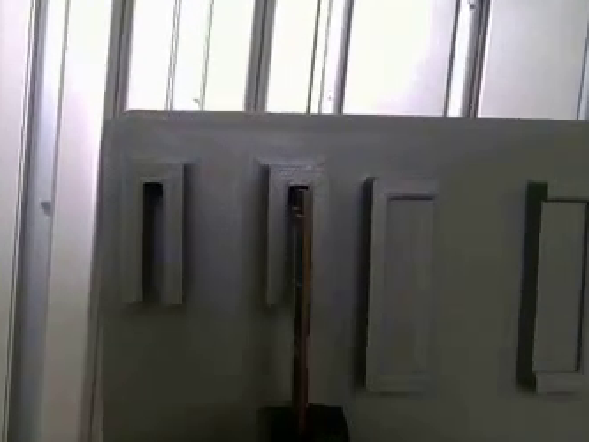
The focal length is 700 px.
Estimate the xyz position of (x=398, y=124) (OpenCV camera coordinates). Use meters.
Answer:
(0.029, -0.027, 0.197)

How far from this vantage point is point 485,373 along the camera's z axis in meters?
0.202

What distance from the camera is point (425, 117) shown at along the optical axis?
0.655 feet

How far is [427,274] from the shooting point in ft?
0.634

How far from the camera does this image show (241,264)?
0.630 ft

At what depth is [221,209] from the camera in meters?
0.190

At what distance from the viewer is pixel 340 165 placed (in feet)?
0.634

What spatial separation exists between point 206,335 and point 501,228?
88 millimetres

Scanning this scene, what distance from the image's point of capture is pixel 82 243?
195 millimetres

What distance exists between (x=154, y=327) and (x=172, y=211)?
0.038 m

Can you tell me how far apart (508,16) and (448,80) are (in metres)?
0.025

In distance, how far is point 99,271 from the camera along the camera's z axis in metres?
0.194

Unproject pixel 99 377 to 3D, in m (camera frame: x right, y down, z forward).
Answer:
(-0.056, 0.045, 0.196)

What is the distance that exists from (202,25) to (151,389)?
10.3cm

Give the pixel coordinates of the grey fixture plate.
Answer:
(209, 359)
